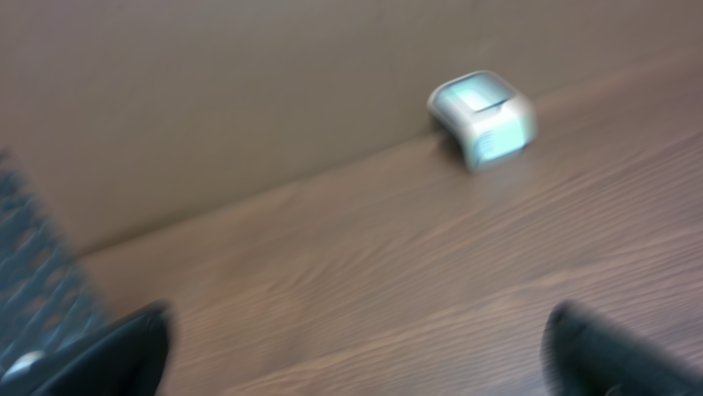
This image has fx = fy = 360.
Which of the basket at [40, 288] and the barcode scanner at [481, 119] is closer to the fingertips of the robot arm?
the basket

